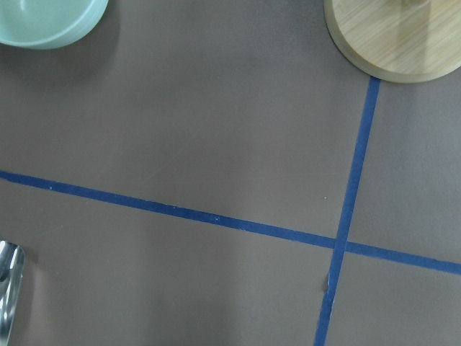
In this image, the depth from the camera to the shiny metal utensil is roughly 33.7 centimetres.
